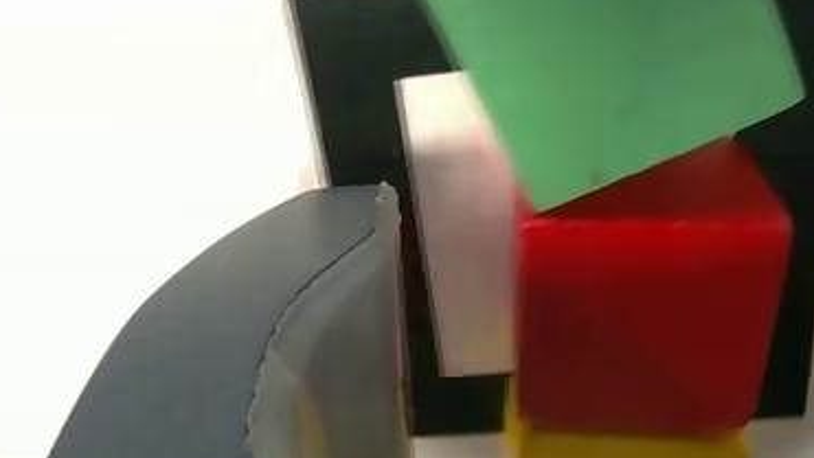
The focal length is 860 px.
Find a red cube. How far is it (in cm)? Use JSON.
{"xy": [648, 277], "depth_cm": 13.1}
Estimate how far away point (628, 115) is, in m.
0.120
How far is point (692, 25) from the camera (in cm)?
11.3
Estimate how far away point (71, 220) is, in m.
0.185
